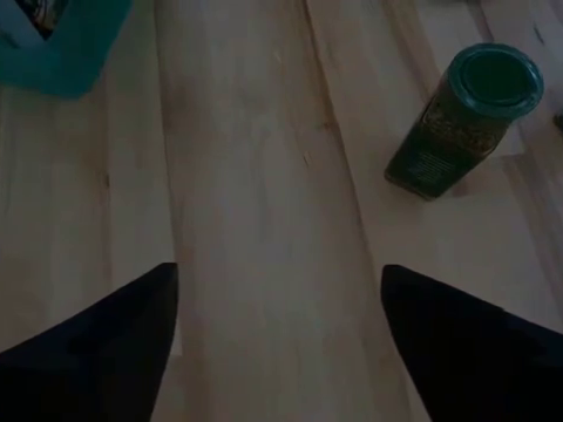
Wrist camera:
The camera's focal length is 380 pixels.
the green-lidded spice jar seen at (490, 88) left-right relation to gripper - Right
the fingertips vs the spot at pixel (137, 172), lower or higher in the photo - Lower
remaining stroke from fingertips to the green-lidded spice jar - 100mm
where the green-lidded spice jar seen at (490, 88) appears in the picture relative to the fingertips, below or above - Above
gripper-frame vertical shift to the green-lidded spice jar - Up 48mm
